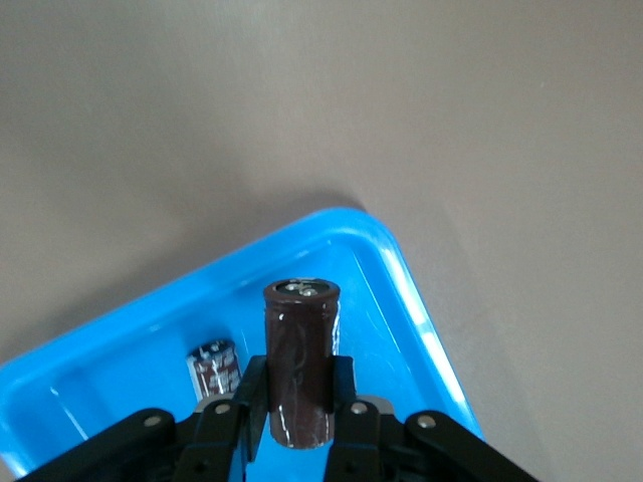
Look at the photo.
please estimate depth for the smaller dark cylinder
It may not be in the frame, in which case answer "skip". Roughly 9.1 inches from the viewpoint.
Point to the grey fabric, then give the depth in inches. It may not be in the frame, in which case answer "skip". skip
